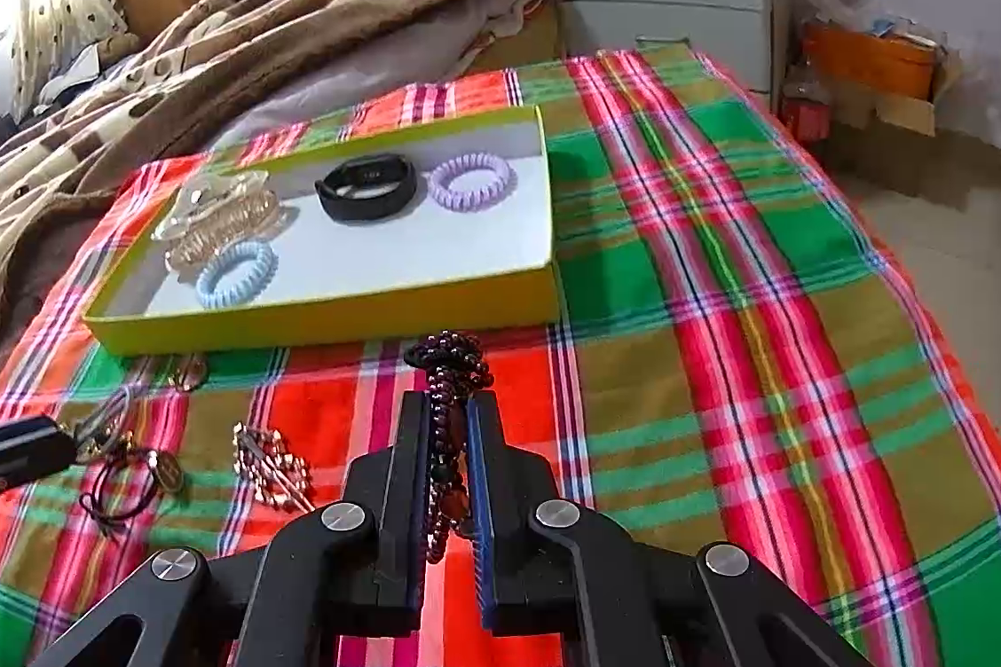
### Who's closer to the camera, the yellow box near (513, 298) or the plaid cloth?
The plaid cloth.

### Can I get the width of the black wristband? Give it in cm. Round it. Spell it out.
Six centimetres.

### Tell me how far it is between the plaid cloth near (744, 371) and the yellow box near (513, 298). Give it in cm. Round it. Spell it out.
Ten centimetres.

